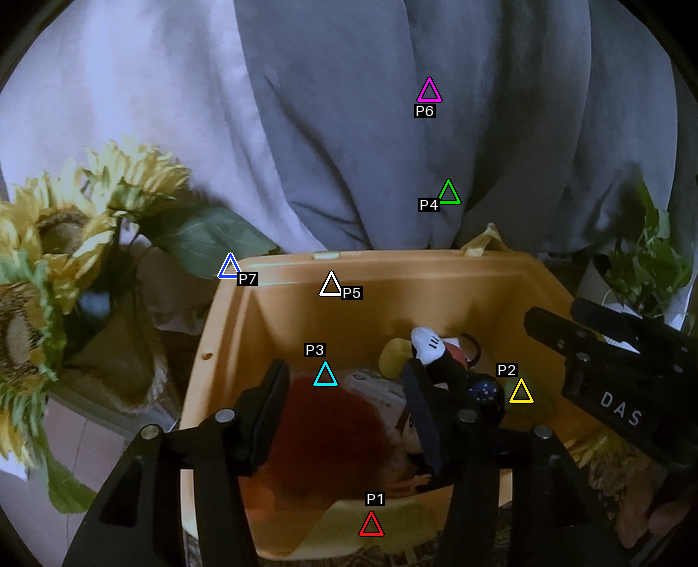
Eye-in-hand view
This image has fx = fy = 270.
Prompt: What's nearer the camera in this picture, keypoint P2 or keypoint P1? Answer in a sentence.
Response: Keypoint P1 is closest.

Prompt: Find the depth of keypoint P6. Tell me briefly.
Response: 6.4 inches or so.

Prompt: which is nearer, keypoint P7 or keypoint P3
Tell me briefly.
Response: Keypoint P7, by the look of it.

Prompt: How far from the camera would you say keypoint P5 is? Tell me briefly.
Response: 8.3 inches from the camera.

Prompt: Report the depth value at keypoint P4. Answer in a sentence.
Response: It's 9.6 inches away.

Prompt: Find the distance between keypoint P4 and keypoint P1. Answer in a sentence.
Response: I'd say 10.7 inches.

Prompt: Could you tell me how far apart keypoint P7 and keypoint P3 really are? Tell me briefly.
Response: Just about 5.9 inches.

